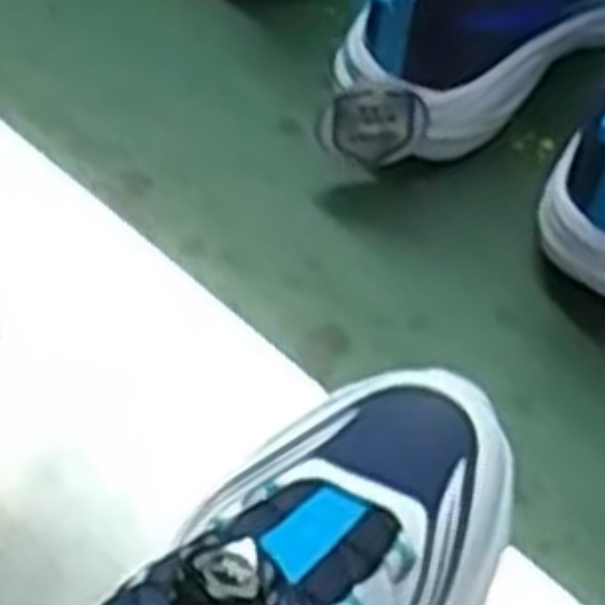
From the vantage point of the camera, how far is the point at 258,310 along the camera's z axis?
1.978ft

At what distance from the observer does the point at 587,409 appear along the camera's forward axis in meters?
0.59

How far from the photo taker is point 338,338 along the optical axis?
1.967ft

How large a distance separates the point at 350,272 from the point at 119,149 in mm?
131

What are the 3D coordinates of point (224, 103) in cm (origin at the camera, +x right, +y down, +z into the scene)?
(-3.7, -9.4, 67.5)

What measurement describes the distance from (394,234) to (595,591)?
17.5 cm

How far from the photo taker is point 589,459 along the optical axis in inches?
22.82

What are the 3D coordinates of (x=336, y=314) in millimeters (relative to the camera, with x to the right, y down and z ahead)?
(14, 5, 607)

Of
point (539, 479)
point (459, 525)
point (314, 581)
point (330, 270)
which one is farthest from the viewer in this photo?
point (330, 270)

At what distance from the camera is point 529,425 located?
0.58 metres

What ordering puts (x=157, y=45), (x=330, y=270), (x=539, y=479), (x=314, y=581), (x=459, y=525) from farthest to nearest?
(x=157, y=45) → (x=330, y=270) → (x=539, y=479) → (x=459, y=525) → (x=314, y=581)

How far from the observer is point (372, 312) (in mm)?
608

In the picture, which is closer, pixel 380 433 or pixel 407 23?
pixel 380 433

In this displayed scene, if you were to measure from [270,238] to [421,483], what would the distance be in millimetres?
192

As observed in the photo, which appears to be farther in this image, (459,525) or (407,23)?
(407,23)

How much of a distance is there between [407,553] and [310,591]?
0.132ft

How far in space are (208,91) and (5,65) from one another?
10.5cm

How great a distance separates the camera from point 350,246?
0.63m

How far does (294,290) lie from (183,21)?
0.567ft

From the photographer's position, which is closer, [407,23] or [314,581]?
[314,581]

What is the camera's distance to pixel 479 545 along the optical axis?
475 mm

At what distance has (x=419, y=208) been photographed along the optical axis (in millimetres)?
638

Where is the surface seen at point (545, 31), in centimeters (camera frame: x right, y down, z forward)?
(10.9, -12.2, 64.0)
